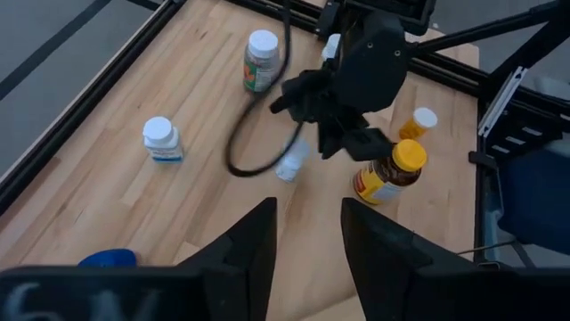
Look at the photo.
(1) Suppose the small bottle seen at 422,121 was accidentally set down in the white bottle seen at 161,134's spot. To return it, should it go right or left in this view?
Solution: Right
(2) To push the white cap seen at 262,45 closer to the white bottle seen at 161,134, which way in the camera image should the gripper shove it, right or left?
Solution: Left
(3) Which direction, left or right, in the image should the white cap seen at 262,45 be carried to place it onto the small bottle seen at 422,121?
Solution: Right
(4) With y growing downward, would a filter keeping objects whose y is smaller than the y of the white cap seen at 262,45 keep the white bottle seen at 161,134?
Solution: No
